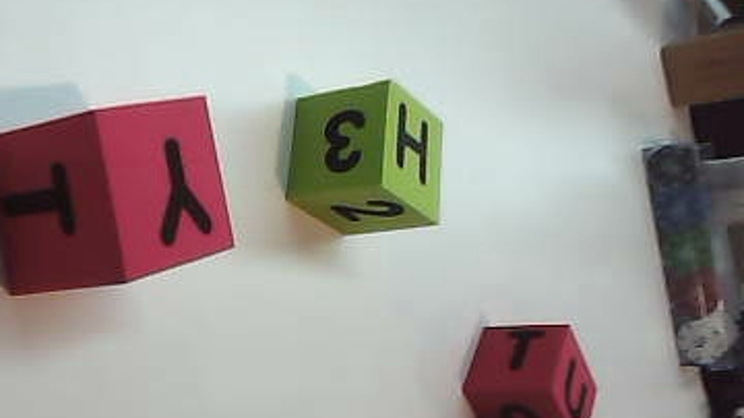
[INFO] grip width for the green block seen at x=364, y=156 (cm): 6.8
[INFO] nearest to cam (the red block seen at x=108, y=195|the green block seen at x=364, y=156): red block
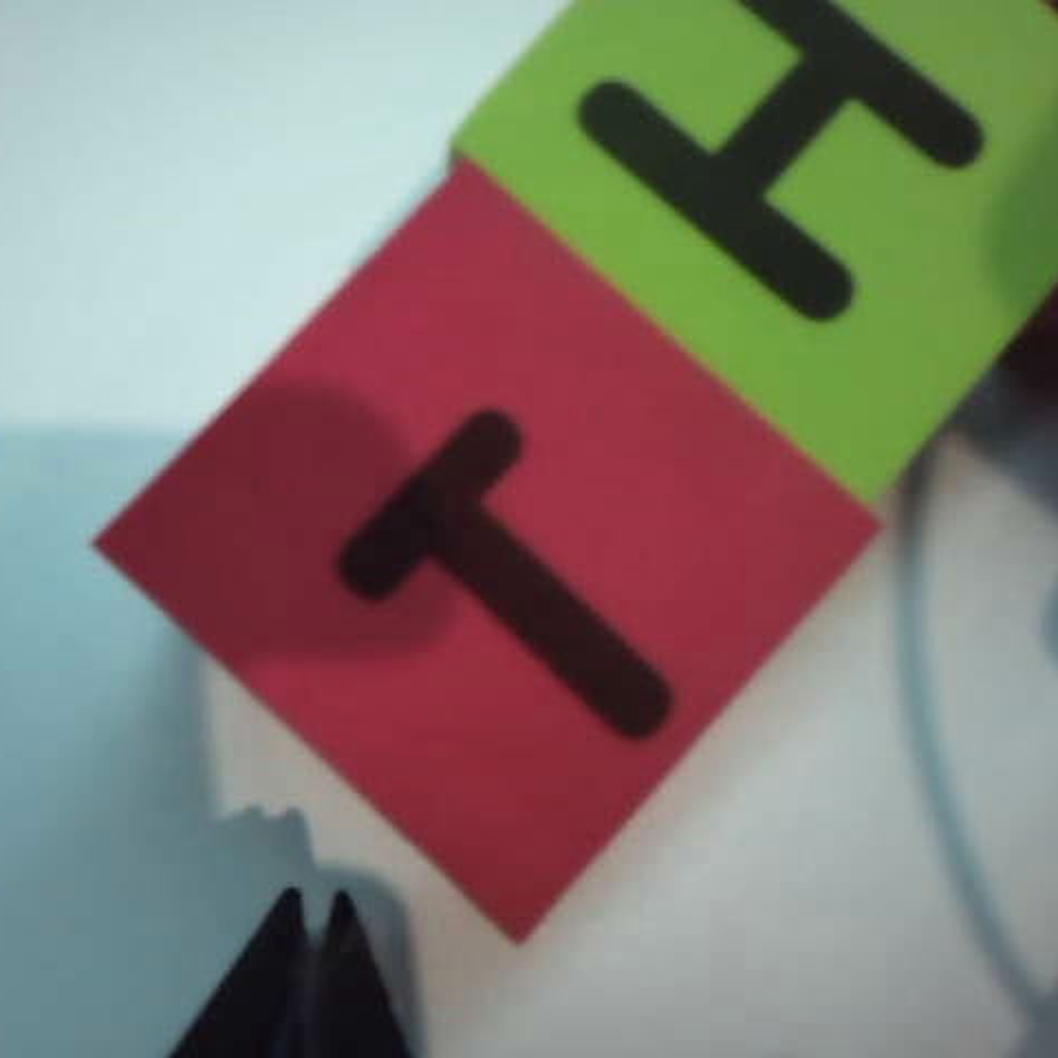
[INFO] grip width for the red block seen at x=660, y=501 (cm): 4.9
